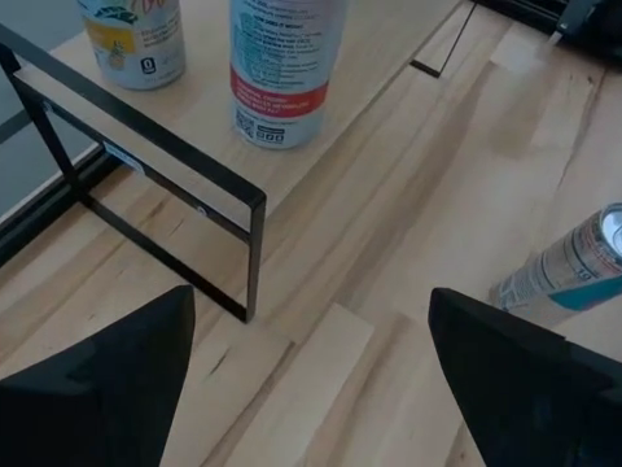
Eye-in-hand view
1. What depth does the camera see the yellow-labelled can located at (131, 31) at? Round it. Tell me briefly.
0.23 metres or so.
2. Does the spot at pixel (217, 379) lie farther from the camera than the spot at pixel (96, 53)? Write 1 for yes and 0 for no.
1
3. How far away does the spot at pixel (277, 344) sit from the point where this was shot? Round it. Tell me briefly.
About 0.35 metres from the camera.
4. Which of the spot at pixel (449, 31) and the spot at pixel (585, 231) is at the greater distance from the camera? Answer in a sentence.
It's the spot at pixel (449, 31).
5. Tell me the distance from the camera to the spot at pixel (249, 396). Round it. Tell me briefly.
Roughly 0.32 metres from the viewpoint.
